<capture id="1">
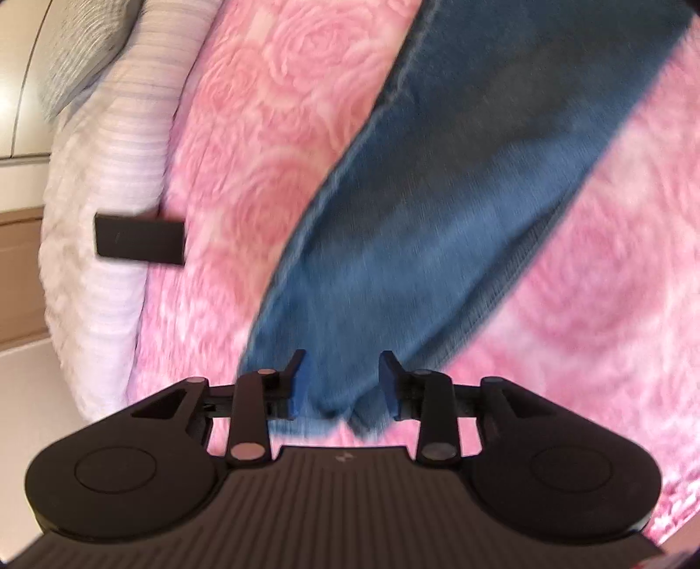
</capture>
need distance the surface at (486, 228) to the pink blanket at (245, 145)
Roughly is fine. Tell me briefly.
roughly 0.27 m
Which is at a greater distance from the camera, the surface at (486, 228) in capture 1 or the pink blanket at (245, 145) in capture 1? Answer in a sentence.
The pink blanket at (245, 145) in capture 1 lies farther out.
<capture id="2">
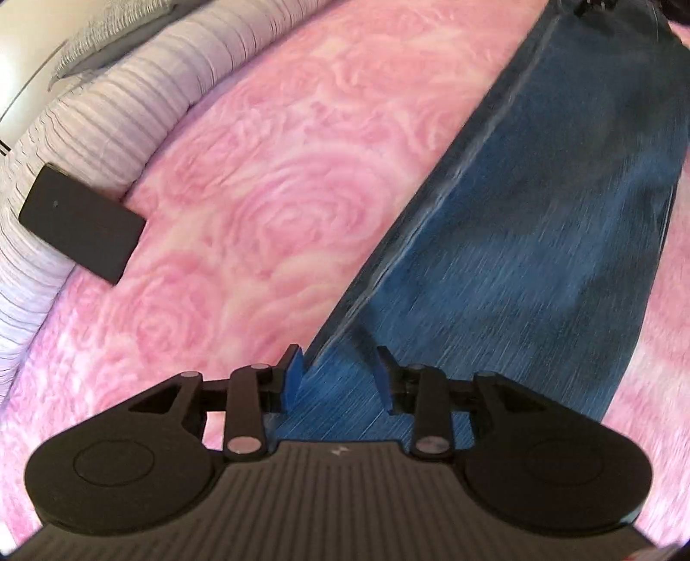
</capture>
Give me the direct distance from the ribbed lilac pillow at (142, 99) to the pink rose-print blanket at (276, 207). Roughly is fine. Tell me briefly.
Roughly 0.22 m in a straight line.
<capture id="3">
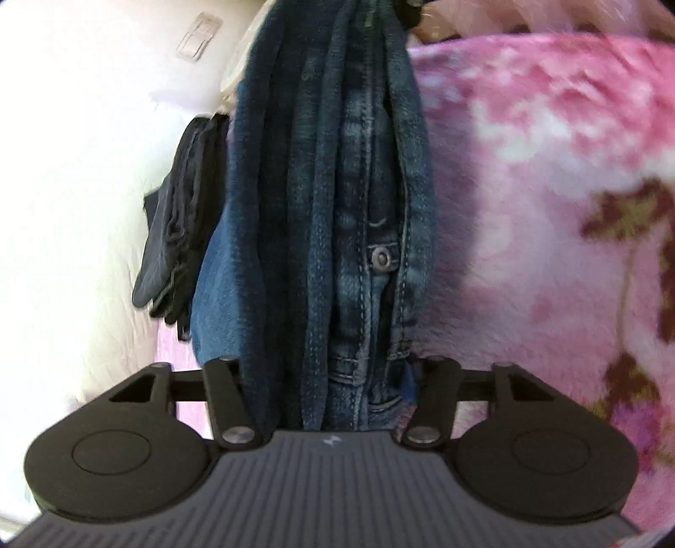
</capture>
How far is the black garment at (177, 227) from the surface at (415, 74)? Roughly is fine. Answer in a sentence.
It's about 0.32 m.
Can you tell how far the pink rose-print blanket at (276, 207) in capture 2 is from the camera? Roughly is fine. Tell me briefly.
About 0.23 m.
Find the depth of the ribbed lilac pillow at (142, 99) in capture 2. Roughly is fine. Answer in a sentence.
The depth is 0.26 m.
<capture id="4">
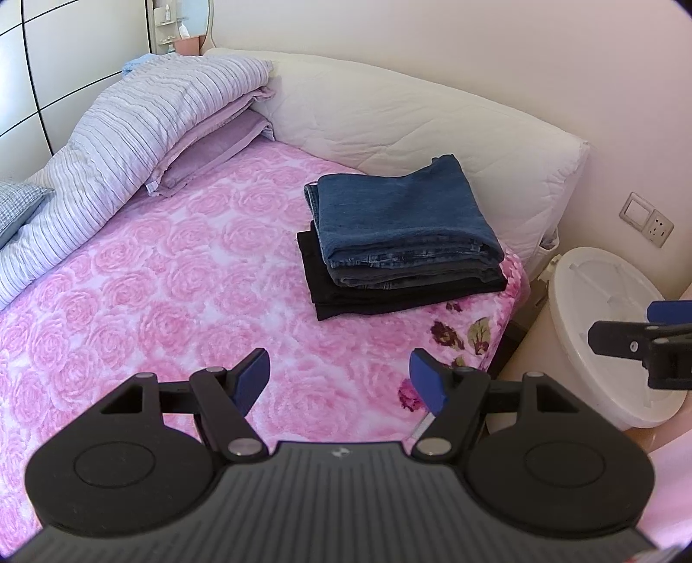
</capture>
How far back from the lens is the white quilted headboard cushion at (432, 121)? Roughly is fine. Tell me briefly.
0.65 m or so.
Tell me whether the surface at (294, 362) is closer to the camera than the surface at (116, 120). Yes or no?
yes
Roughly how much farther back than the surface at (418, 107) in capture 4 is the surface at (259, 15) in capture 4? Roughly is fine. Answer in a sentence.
The surface at (259, 15) in capture 4 sits 0.22 m further back.
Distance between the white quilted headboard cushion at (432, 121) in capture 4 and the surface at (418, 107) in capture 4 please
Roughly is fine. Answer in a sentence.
That's roughly 0.05 m.
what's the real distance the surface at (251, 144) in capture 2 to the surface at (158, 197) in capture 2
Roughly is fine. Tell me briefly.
About 0.11 m apart.
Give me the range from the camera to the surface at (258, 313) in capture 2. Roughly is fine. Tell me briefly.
Estimated at 0.20 m.
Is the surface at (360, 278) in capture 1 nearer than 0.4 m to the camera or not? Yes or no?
yes
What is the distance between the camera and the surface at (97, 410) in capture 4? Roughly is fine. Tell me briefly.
Maybe 0.06 m.
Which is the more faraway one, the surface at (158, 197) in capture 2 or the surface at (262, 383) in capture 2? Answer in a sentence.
My answer is the surface at (158, 197) in capture 2.
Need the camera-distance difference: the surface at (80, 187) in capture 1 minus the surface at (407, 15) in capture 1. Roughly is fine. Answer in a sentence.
My estimate is 0.16 m.
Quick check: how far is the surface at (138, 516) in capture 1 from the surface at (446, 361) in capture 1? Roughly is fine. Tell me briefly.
Straight line: 0.25 m.
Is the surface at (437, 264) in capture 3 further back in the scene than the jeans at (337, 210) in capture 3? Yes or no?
yes
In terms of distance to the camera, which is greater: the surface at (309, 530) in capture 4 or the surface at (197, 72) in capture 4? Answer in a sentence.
It's the surface at (197, 72) in capture 4.
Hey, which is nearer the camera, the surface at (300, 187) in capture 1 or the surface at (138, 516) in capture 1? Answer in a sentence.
Pretty sure it's the surface at (138, 516) in capture 1.
